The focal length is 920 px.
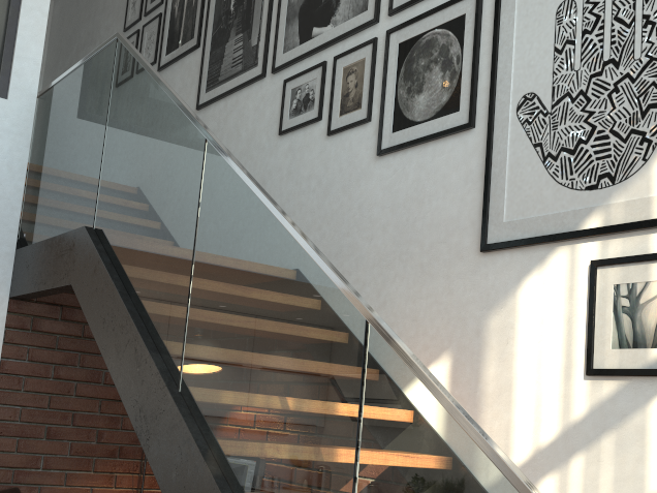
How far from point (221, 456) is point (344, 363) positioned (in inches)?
26.8

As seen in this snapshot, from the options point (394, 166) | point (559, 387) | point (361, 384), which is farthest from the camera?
point (394, 166)

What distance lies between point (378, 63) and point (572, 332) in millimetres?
1877

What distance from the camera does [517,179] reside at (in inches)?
144

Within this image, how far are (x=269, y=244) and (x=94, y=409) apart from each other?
2730 mm

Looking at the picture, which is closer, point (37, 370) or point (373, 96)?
point (373, 96)

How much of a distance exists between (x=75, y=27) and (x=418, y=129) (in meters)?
5.64

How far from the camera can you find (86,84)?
4637 millimetres

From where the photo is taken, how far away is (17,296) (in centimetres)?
486

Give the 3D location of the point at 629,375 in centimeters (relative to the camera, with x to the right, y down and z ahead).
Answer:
(100, 43, 307)

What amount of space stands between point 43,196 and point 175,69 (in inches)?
82.3

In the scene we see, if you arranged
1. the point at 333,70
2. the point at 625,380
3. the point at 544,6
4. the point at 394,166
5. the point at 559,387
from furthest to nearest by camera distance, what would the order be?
the point at 333,70, the point at 394,166, the point at 544,6, the point at 559,387, the point at 625,380

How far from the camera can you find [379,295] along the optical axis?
14.0ft

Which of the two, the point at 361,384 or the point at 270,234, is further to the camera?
the point at 270,234

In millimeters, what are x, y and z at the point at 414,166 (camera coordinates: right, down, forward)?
(393, -362, 4220)

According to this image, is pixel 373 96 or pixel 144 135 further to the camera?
pixel 373 96

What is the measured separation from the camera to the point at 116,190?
13.3ft

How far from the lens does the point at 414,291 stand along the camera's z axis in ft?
13.3

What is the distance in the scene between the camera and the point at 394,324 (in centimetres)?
413

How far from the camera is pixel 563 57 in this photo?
11.7 ft

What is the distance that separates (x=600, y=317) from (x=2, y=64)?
3.59 m

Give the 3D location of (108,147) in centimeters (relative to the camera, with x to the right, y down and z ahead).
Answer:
(-101, -46, 421)

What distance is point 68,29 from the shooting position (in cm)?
901
